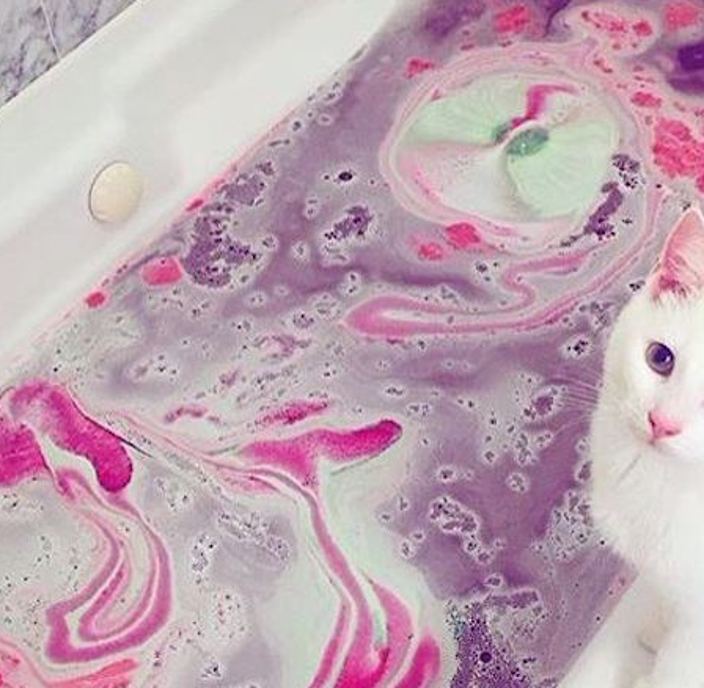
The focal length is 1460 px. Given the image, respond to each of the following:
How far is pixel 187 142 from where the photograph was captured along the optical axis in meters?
1.51

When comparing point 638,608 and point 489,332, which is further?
point 489,332

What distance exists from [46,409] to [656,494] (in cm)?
67

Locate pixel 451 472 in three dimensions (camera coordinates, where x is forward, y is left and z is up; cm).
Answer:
(133, -9, -12)

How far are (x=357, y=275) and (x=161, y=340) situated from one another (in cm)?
21

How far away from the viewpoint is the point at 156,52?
1.44 metres

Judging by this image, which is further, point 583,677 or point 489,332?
point 489,332

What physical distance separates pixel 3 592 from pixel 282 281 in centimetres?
41

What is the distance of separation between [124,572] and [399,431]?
28 cm

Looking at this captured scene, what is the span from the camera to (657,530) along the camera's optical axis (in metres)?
0.90

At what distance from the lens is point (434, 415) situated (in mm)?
1369

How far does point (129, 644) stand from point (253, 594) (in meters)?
0.11

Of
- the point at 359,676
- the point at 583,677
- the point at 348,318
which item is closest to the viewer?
the point at 583,677

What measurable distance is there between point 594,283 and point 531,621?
0.38 m

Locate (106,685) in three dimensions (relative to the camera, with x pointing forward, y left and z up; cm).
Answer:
(123, 21, -29)

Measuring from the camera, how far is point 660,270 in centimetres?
86

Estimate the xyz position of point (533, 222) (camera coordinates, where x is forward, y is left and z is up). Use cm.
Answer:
(150, -19, 13)

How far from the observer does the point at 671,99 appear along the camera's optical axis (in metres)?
1.58

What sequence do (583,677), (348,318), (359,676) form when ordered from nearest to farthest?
(583,677) < (359,676) < (348,318)

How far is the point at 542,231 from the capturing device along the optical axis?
1.50m

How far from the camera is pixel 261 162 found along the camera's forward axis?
1545 millimetres

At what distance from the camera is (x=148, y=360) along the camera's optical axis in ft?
4.62
